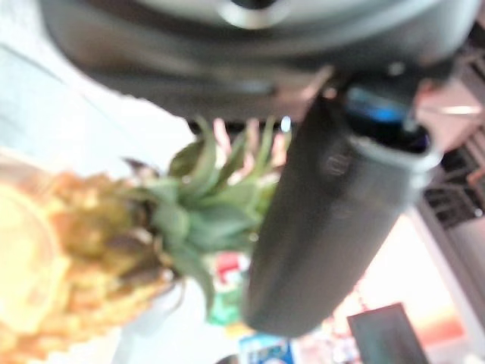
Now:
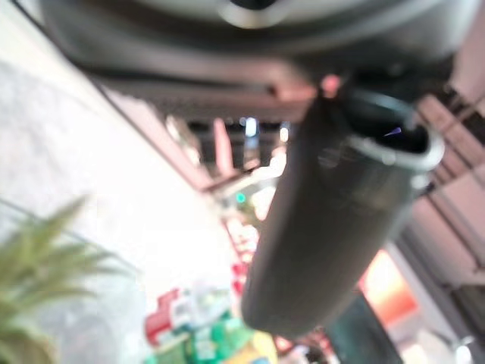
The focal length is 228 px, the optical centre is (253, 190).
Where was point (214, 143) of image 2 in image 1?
on the gripper
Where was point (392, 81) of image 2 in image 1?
on the gripper
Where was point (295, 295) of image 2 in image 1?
on the gripper
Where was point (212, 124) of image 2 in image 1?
on the gripper
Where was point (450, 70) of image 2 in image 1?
on the gripper
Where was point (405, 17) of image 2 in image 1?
on the gripper
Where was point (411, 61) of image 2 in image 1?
on the gripper
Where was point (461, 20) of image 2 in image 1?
on the gripper
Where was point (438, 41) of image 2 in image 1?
on the gripper
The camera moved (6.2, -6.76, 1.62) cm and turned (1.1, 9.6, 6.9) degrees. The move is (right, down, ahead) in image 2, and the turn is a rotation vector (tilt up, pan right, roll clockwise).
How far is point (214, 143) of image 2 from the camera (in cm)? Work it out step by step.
In image 1: it moves with the camera, so can't triangulate
Depth by eye ≈ 11.1 cm
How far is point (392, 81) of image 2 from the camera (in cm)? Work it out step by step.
In image 1: it moves with the camera, so can't triangulate
Depth by eye ≈ 4.7 cm
